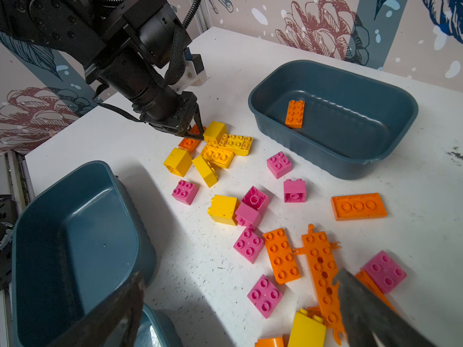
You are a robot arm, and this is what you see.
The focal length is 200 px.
Image-frame vertical shift to point the fingers at the pink square lego near 264,295 - Down.
side shift to align with the orange brick near 363,206 - Right by 17 cm.
sideways move to the pink square lego near 264,295 - Right by 3 cm.
the pink brick near 249,245 side relative to gripper (left/right) - Right.
end effector approach distance the pink square lego near 264,295 - 8 cm.
the orange brick near 363,206 ahead of fingertips along the gripper's axis - 16 cm.
